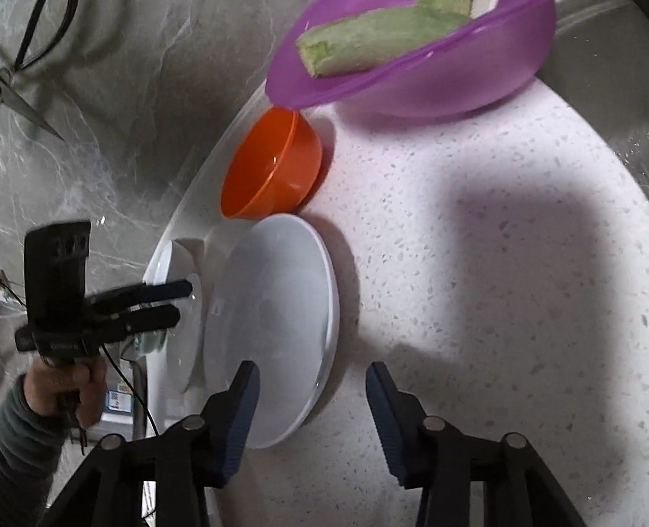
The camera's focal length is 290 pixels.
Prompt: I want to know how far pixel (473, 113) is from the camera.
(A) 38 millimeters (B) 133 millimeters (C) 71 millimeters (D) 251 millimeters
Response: (B)

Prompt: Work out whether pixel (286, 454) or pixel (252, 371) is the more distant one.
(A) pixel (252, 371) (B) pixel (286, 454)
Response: (B)

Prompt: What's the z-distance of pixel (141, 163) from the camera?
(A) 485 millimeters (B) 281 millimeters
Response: (B)

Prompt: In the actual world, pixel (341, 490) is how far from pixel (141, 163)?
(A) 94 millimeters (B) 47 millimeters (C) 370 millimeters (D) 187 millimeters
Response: (C)

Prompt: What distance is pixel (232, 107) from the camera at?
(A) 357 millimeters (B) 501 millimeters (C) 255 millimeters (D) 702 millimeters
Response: (C)

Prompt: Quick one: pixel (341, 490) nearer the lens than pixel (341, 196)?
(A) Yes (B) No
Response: (A)

